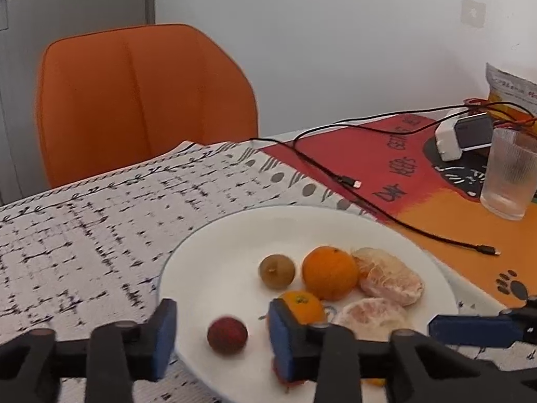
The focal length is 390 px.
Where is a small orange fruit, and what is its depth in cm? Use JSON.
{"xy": [331, 269], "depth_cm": 26.3}
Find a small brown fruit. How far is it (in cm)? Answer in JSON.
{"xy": [276, 269], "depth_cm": 27.8}
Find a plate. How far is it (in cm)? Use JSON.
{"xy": [209, 273], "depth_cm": 28.0}
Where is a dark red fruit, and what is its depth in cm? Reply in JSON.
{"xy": [227, 335], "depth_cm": 21.7}
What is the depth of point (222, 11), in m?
1.20
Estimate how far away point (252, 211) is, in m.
0.32
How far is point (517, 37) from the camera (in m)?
0.52
